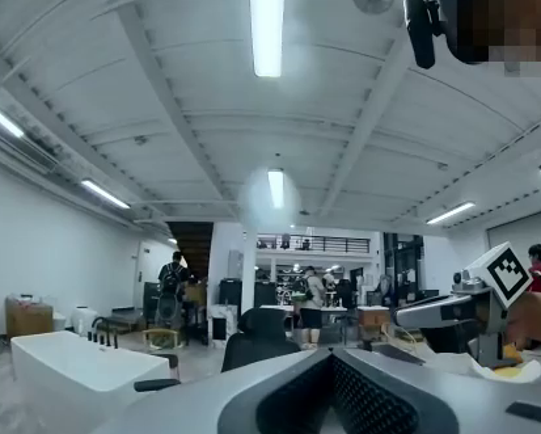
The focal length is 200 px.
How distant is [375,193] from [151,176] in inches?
158.09

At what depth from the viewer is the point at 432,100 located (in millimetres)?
1349

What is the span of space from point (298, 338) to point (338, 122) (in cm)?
394.0

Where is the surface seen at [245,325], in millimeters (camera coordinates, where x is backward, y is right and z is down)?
(-1132, -181, 659)

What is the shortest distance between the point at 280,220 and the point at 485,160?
400.1 cm

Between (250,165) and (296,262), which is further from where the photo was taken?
(296,262)

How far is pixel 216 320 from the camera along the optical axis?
3.59 meters

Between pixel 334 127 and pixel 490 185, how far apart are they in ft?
9.58

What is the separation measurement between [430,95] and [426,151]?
2.923ft

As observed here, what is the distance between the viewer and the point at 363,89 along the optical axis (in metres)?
1.53

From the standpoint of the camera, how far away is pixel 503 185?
188.5cm

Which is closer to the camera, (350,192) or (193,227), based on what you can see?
(350,192)

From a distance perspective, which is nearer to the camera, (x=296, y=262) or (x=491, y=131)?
(x=491, y=131)

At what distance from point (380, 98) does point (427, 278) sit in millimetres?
5217

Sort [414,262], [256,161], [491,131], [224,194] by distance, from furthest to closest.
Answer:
[414,262] → [224,194] → [256,161] → [491,131]

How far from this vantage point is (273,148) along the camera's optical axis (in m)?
2.61

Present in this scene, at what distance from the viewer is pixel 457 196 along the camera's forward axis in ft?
8.59

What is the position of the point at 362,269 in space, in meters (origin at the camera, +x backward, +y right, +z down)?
(-4.792, 2.446, 1.402)

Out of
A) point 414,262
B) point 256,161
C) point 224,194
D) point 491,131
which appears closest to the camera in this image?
point 491,131

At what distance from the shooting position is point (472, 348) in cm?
13.0

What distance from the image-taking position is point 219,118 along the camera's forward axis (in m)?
2.20

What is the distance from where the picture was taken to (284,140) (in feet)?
7.97

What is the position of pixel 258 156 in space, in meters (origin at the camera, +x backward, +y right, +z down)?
(-2.819, -0.179, -0.838)
